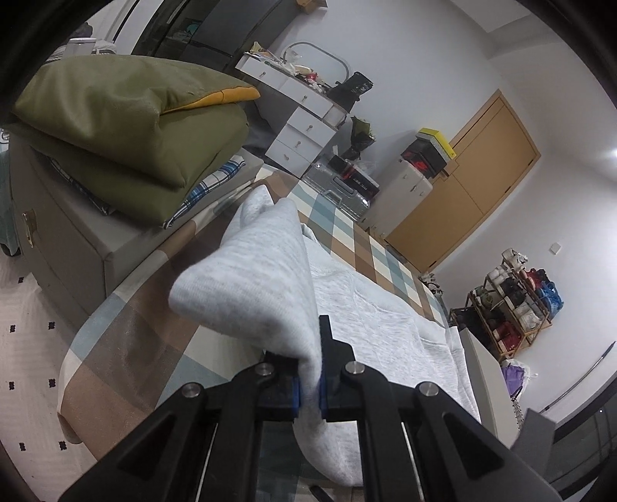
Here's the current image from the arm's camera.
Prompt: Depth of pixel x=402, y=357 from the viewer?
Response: around 23.4 cm

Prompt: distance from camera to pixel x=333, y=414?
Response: around 6.4 cm

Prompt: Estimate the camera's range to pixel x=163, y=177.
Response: around 13.1 cm

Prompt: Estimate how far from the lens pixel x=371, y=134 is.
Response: around 158.3 cm

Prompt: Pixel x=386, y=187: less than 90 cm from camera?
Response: no

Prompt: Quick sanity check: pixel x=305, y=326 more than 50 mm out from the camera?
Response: yes

